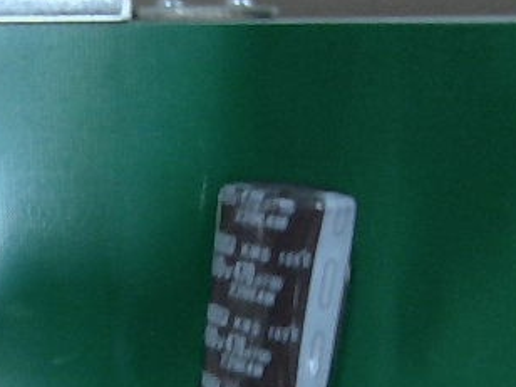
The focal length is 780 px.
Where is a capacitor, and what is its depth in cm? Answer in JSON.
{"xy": [277, 307], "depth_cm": 18.6}
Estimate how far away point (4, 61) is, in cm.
17.8
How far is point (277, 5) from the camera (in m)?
0.24
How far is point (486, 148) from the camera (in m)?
0.19
